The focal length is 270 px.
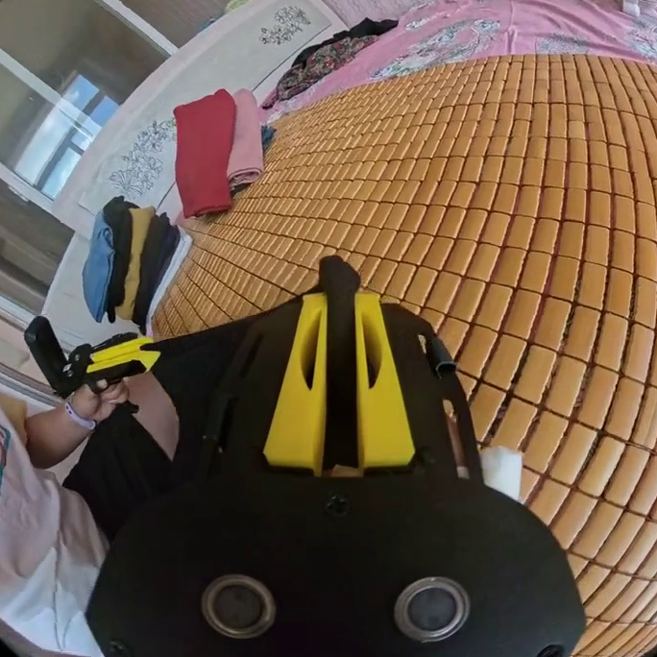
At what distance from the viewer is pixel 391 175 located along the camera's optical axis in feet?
0.996

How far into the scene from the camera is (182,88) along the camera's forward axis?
751 millimetres

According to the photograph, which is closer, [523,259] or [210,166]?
[523,259]

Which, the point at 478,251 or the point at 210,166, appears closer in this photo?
the point at 478,251

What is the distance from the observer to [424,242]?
0.244 metres

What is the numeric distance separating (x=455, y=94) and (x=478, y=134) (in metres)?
0.126

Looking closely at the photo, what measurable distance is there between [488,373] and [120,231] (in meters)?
0.739

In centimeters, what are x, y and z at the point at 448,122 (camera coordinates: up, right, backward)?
(27.5, 16.3, -27.2)

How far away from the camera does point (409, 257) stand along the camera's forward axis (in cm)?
24.7

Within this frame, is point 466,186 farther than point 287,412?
Yes

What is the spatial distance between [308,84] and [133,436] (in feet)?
3.860

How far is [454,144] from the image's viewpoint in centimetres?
25.3

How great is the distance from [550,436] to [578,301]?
9.5 centimetres

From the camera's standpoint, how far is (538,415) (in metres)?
0.137

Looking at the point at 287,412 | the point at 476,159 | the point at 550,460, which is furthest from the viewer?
the point at 476,159

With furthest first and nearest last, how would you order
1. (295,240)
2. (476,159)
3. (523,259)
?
(295,240) → (476,159) → (523,259)

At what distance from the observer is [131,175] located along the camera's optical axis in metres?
0.804

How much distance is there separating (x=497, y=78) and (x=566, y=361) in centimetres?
41.7

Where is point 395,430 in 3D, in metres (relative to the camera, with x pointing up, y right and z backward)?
(-0.027, 0.017, -0.066)

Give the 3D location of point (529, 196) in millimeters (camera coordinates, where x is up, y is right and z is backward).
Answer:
(115, 185, -183)

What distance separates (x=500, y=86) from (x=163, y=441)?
80.7 cm

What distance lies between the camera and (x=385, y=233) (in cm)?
27.8

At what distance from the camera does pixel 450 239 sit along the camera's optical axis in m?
0.226
